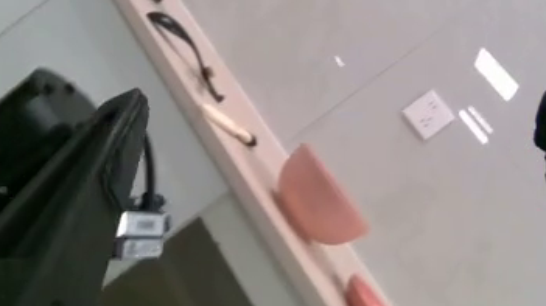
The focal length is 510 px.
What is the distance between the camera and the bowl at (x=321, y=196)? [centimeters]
59.7 cm
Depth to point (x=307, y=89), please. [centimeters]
124.3 cm
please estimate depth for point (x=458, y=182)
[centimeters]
109.2 cm
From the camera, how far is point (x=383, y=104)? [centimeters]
117.7 cm
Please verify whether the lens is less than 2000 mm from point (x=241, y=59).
yes
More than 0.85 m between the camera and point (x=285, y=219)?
no
